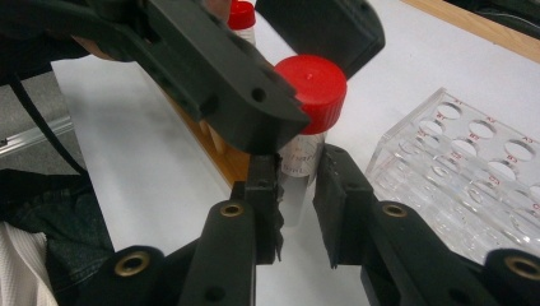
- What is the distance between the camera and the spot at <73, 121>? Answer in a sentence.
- Relative to the camera, the spot at <73, 121> sits at a depth of 30.4 cm.
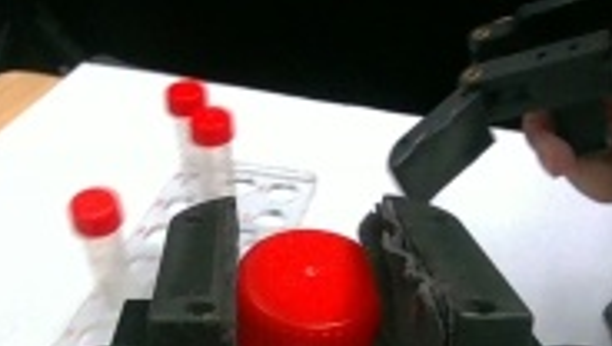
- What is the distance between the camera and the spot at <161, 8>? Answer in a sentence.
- Relative to the camera, the spot at <161, 8> sits at a depth of 131.7 cm.
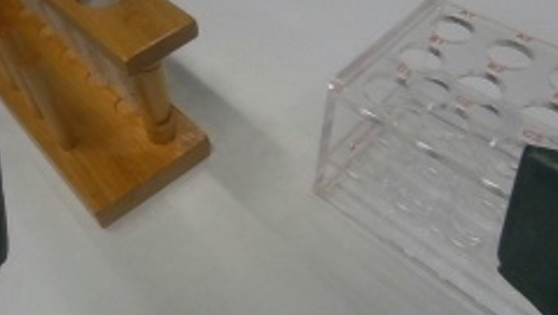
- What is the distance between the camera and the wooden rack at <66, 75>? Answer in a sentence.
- Relative to the camera, the wooden rack at <66, 75> sits at a depth of 27.5 cm.
